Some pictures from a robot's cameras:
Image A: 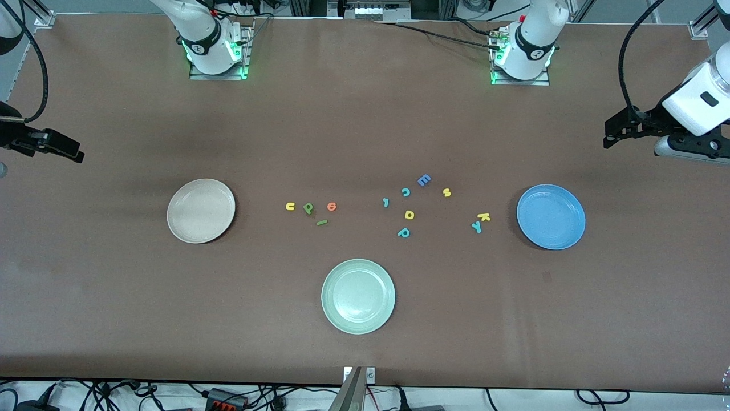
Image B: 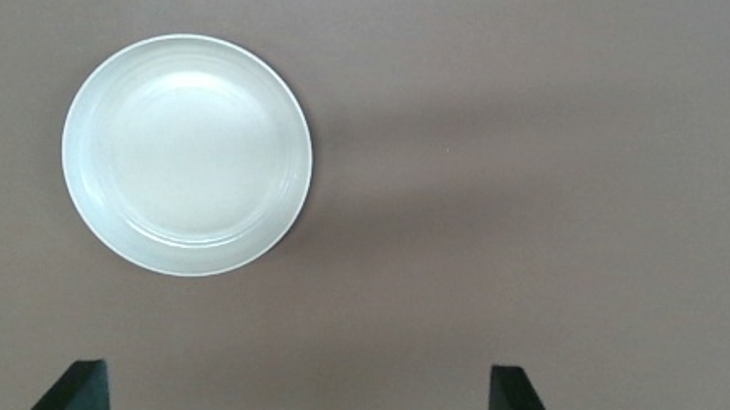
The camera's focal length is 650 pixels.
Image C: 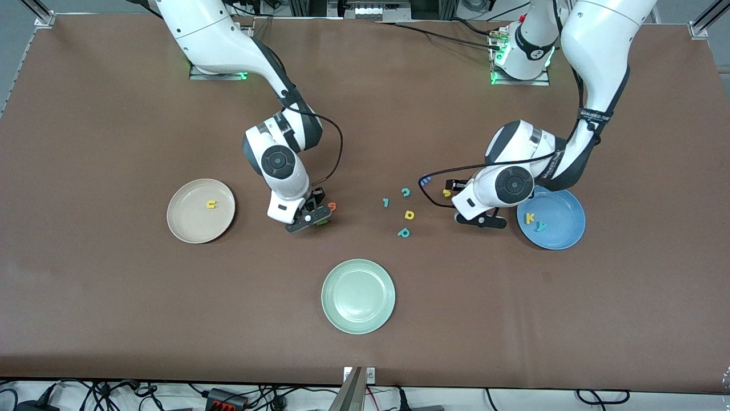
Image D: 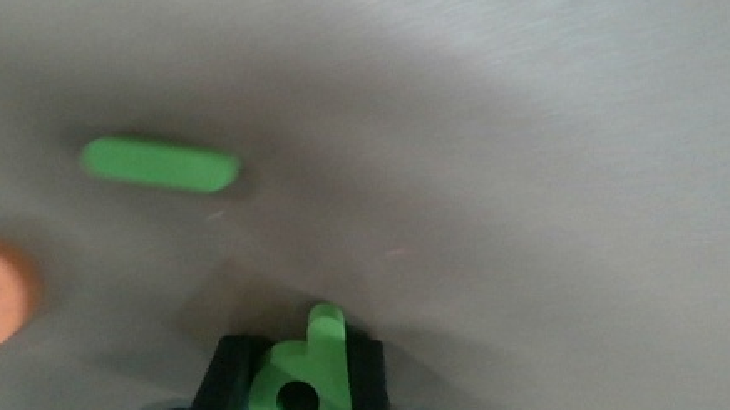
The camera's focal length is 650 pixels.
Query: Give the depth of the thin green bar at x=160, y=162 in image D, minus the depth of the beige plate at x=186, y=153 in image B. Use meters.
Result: -0.391 m
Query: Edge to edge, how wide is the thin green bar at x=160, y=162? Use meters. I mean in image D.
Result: 0.010 m
